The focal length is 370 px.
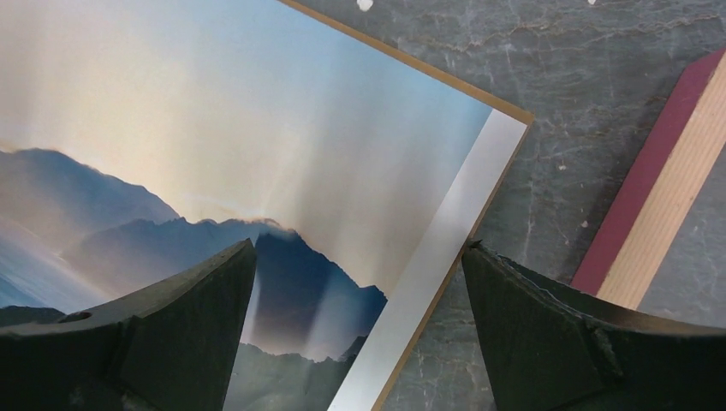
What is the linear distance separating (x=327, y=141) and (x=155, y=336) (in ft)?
0.347

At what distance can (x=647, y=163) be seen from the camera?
14.6 cm

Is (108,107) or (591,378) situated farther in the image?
(108,107)

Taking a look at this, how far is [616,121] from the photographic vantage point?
155 millimetres

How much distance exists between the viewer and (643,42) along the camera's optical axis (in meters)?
0.155

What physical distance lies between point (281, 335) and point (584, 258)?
134 mm

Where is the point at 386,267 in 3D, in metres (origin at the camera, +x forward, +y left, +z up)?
(0.160, -0.011, -0.026)

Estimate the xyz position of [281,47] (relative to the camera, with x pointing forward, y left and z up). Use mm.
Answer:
(164, 36, 71)

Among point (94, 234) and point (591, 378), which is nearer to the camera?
point (591, 378)

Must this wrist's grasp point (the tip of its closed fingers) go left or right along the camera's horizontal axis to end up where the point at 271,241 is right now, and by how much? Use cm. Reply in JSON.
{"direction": "left", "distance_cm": 3.8}

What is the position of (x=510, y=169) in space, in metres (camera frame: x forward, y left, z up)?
(0.158, -0.064, 0.016)

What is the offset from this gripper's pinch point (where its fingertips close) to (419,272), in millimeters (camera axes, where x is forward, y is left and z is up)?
(9, -27, -11)

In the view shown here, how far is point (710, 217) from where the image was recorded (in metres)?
0.153

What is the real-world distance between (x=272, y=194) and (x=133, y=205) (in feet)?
0.213

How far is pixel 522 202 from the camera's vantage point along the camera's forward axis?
0.158 meters

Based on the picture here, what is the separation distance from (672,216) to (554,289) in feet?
0.265

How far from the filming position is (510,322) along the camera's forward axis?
10.2 cm

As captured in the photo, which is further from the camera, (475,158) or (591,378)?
(475,158)

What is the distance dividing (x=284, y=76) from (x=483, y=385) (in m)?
0.160

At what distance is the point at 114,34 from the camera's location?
0.169m

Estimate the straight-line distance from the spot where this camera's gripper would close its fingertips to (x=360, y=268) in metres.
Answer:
0.015

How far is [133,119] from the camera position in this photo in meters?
0.168

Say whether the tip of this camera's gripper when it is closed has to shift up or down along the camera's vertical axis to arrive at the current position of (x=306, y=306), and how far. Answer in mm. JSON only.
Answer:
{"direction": "down", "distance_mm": 27}

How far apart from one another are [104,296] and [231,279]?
0.298 ft

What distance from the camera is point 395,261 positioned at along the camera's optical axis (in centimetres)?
16.0
